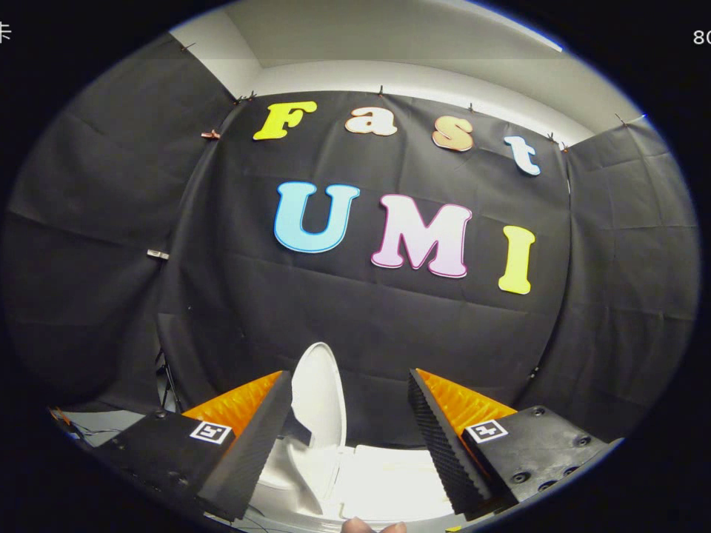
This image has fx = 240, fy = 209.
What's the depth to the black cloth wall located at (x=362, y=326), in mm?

Approximately 889 mm.

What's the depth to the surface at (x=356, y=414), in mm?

Approximately 862 mm.

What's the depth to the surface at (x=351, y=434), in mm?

Approximately 862 mm.

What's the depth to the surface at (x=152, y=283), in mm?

Approximately 799 mm.

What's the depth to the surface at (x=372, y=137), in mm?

Approximately 952 mm.

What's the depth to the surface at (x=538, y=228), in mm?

Approximately 845 mm.

